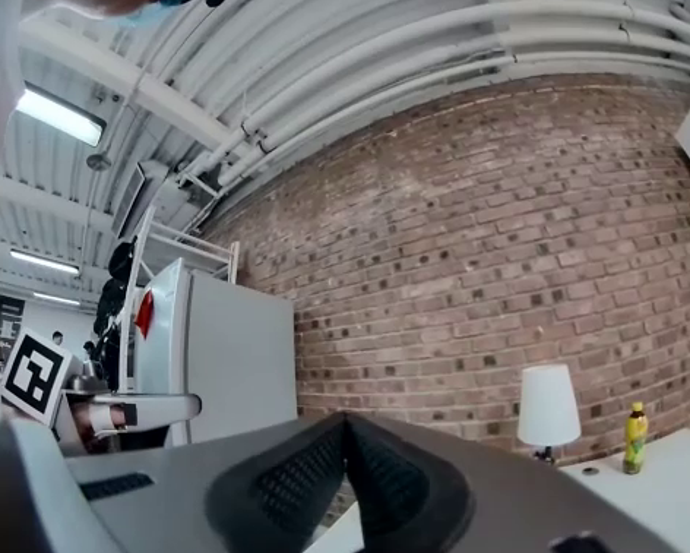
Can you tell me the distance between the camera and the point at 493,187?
0.790 metres

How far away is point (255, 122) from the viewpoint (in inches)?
44.64

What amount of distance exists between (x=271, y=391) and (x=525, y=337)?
95.3 cm

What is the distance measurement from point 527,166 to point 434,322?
78.6cm

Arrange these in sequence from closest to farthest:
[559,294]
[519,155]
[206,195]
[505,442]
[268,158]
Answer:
[505,442] < [559,294] < [519,155] < [268,158] < [206,195]

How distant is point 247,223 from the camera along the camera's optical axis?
5.189ft

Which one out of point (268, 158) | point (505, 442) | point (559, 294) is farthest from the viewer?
point (268, 158)

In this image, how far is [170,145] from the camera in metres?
1.474

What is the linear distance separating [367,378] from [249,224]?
134.8 cm

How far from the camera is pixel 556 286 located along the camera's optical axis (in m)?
0.584

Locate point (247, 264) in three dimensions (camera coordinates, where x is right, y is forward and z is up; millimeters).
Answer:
(-652, 1430, 92)

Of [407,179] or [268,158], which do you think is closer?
[407,179]

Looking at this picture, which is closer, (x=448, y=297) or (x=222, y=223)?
(x=448, y=297)

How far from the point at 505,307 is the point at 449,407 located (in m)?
0.399

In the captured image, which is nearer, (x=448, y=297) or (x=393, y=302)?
(x=448, y=297)

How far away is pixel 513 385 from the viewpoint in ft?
1.846

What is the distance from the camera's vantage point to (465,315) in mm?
714

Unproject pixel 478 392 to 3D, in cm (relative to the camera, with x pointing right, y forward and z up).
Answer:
(45.5, 61.1, -38.4)

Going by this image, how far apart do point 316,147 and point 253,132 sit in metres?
0.424

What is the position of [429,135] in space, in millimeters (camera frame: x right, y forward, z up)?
(424, 1023, 741)

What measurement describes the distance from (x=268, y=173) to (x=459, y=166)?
1378 mm

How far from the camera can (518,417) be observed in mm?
519

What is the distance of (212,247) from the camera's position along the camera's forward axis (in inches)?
49.69
